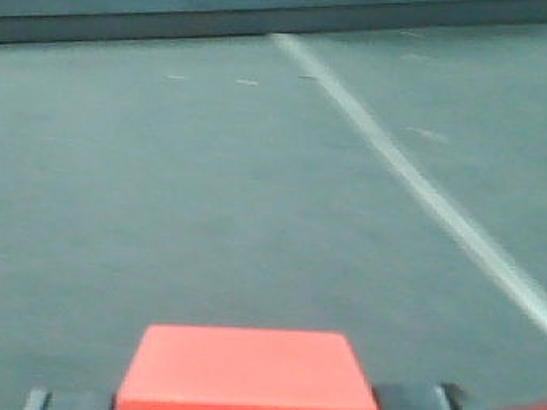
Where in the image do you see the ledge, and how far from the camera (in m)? <45, 21>, 1.21 m
